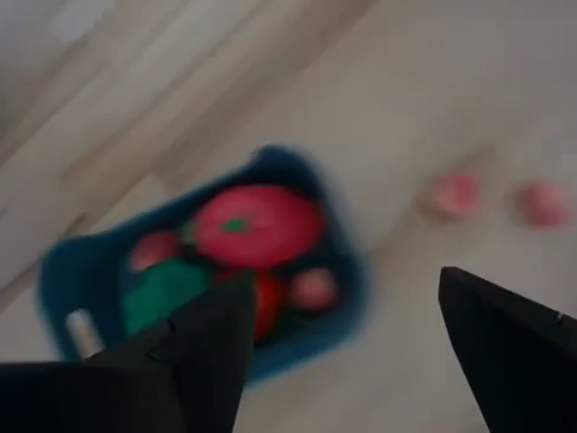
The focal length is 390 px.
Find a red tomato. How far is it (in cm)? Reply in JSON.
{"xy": [256, 224], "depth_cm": 19.4}
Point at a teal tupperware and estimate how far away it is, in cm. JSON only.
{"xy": [71, 290], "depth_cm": 20.4}
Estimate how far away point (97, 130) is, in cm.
24.7
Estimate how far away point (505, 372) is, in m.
0.077
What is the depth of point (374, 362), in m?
0.244
